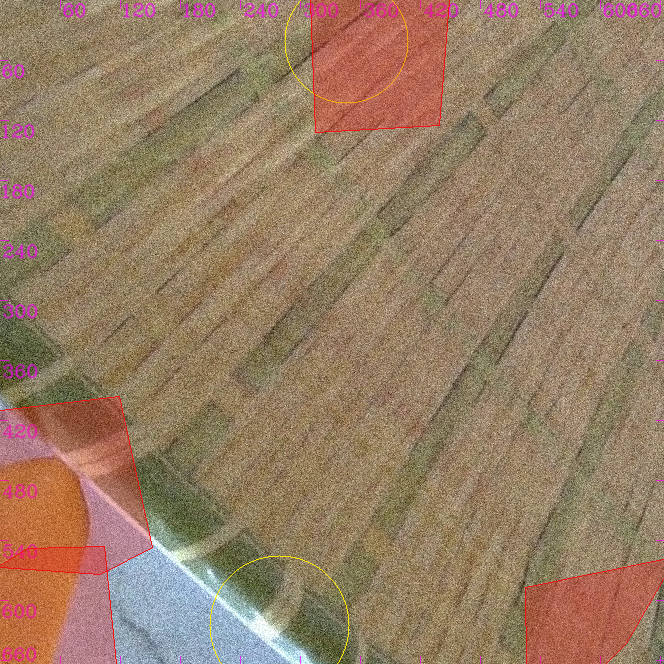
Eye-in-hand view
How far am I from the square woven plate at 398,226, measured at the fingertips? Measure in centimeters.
The gap is 5.3 cm.

